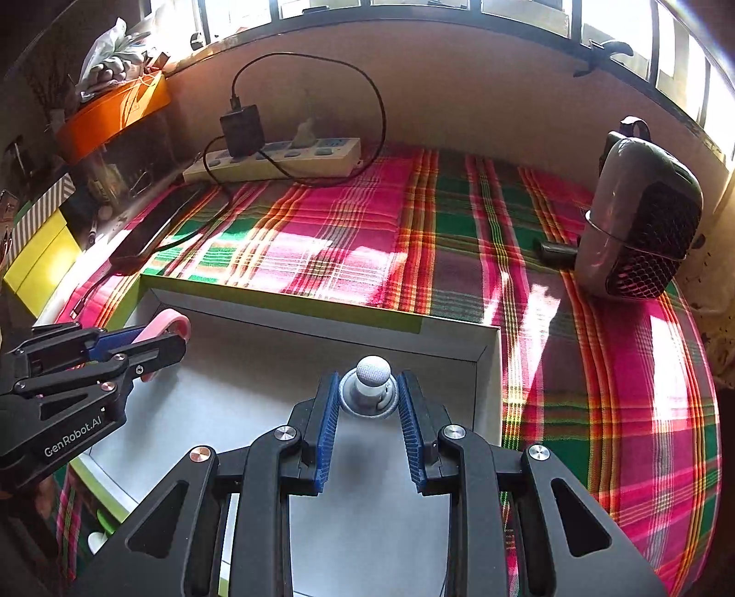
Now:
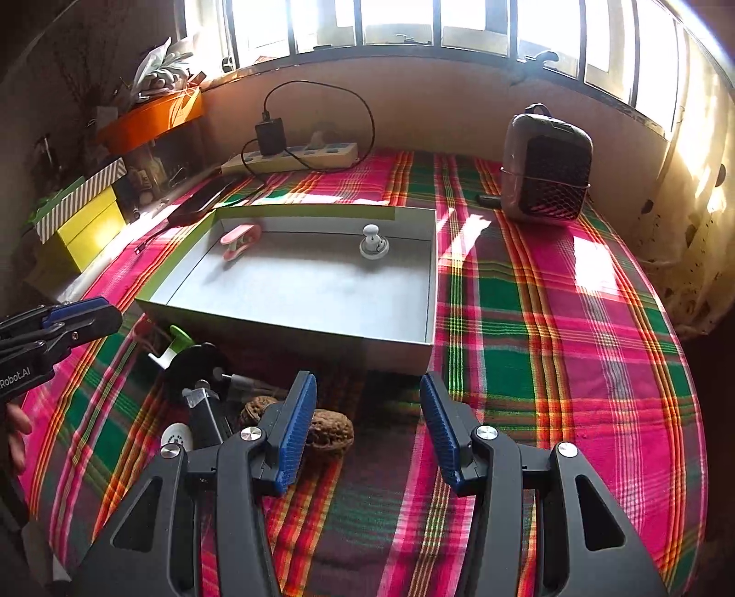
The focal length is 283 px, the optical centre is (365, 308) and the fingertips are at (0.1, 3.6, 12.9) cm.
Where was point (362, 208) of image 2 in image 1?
[356, 308]
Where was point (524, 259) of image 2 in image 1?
[604, 386]
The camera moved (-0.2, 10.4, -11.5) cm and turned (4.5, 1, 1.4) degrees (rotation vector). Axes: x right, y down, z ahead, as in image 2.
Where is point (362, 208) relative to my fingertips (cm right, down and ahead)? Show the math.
Same point in image 1: (356, 308)
Lens distortion: small
Without the rotation = (356, 308) rotated by (-4.5, -1, -1.4) degrees = (351, 331)
Shift in y = 331 - 208 = 123 px
Pixels from centre = 331 - 308 = 23 px
Depth = (focal length * move down - pixels from centre * move ahead) / shift = (283 * 10.4 - 23 * (-11.5)) / 123 = (2943.2 - (-264.5)) / 123 = 3207.7 / 123 = 26.1 cm
Right of the camera ~ -0.3 cm
Down from the camera ~ -9.5 cm
Offset = (right, down, depth) - fingertips = (-0.3, -9.5, 26.1) - (0.1, 3.6, 12.9) = (-0.4, -13.1, 13.2) cm
Between the fingers? no
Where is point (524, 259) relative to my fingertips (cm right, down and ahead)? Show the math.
Same point in image 1: (604, 386)
Lens distortion: too large to triangulate
Estimated depth ~ 24.4 cm
Right of the camera ~ 15.7 cm
Down from the camera ~ -4.8 cm
Offset = (right, down, depth) - fingertips = (15.7, -4.8, 24.4) - (0.1, 3.6, 12.9) = (15.6, -8.4, 11.5) cm
Between the fingers? no
